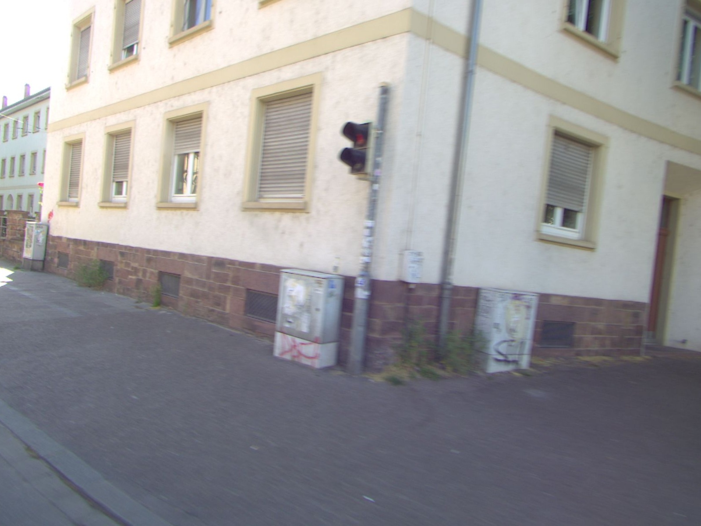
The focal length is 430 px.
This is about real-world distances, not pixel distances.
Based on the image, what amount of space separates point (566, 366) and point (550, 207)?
2469mm

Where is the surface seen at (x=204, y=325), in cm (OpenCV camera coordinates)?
(-240, 98, 709)

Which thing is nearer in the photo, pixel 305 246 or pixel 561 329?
pixel 305 246

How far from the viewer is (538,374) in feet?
19.3

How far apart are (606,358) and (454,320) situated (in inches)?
138

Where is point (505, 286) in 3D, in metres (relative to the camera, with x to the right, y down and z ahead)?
(2.23, 0.33, 6.19)

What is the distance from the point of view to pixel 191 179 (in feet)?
26.7

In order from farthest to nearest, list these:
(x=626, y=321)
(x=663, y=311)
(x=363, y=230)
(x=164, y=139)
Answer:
(x=663, y=311) > (x=164, y=139) > (x=626, y=321) > (x=363, y=230)

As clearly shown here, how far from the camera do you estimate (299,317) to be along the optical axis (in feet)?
17.5

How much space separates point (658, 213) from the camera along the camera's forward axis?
779 cm

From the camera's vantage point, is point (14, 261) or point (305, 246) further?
point (14, 261)

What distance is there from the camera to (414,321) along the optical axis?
5.26m

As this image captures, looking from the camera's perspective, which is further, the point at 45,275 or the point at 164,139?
the point at 45,275

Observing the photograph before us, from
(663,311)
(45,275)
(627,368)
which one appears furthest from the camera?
(45,275)

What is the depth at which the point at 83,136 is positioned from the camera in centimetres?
1091

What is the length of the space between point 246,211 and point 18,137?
39.1m

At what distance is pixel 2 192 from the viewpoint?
37456mm

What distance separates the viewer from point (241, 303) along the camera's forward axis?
664 centimetres

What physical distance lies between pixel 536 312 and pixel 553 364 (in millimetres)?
1057

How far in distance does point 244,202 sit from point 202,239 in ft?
4.20

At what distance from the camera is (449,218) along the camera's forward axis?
5502 millimetres

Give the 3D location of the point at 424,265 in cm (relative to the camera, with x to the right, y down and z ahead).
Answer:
(92, 3, 537)

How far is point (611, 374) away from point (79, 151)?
13042 millimetres
